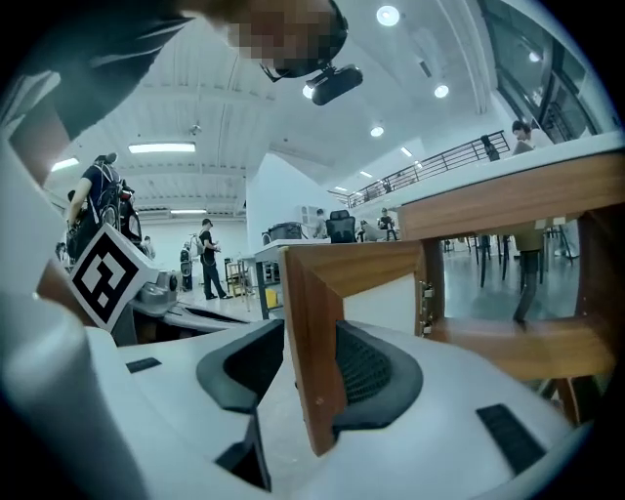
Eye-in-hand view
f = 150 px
lens-to-pixel (320, 196) distance - 4.72 metres
pixel (278, 218) camera depth - 3.32 metres
depth at pixel (232, 145) - 2.21 metres
which farther pixel (397, 140) vs pixel (204, 144) - pixel (397, 140)
